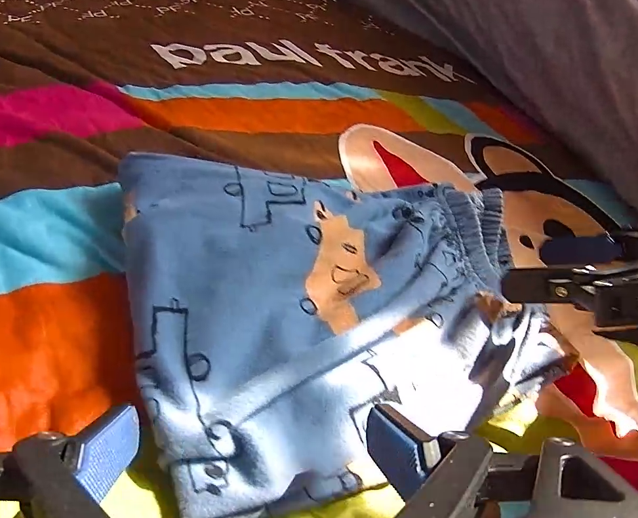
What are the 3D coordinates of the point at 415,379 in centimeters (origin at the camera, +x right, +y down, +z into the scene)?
(4.4, 5.3, 21.0)

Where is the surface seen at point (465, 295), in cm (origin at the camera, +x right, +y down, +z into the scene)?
(8.0, 1.9, 25.8)

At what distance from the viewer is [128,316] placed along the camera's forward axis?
8.69 inches

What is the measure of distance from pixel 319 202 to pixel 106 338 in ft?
0.427

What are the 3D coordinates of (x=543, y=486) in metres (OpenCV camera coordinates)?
(0.042, 0.039, 0.074)

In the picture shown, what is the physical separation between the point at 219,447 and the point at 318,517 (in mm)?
45

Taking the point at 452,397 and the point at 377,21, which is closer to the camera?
the point at 452,397

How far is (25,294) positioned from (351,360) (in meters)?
0.162

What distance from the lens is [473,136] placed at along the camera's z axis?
1.598 ft

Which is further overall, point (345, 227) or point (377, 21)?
point (377, 21)

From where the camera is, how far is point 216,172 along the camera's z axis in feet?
0.831

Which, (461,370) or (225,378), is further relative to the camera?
(461,370)

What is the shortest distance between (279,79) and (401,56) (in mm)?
237

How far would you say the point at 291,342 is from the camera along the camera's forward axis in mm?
204

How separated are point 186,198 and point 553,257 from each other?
0.738ft

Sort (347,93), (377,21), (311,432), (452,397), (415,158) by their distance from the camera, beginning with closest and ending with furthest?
1. (311,432)
2. (452,397)
3. (415,158)
4. (347,93)
5. (377,21)

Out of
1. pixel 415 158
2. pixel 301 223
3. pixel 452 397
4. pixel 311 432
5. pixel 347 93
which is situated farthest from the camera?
pixel 347 93

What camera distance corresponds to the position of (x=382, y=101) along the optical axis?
48.1 centimetres

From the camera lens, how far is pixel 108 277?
9.21 inches

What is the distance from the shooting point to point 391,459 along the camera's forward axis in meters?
0.120

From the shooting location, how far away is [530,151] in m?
0.512

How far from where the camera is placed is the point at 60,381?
184mm

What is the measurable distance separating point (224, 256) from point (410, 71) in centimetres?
45.9
